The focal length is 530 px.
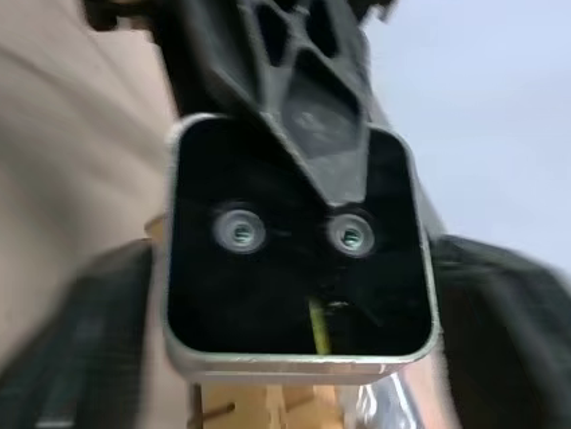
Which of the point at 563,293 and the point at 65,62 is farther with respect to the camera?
the point at 65,62

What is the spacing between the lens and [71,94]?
24.7cm

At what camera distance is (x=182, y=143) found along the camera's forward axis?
3.68 inches

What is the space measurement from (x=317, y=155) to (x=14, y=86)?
0.575 feet

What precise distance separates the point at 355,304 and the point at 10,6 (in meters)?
0.24

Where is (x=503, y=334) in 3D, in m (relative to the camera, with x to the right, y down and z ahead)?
(0.028, 0.016, 0.071)

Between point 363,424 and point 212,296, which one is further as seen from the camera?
point 363,424

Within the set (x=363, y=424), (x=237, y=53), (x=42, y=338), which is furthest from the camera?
(x=363, y=424)

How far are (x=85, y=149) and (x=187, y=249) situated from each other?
0.17 meters

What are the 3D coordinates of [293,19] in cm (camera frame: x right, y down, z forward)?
(0.1, -3.3, 9.1)

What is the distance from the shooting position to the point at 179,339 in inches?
3.28

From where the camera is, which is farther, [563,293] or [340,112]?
[340,112]

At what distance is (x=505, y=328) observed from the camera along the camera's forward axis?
0.07 metres

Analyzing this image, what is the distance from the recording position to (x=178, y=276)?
0.286 feet

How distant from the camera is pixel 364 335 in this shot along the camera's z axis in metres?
0.09

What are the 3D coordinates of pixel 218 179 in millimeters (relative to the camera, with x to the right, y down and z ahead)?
(-12, -6, 94)

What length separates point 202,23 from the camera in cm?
9.0

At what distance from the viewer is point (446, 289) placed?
90 millimetres

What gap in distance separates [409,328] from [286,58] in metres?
0.05

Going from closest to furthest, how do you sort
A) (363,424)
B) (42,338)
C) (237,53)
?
(42,338)
(237,53)
(363,424)

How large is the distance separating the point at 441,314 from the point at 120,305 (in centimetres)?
5.4

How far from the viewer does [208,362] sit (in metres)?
0.09
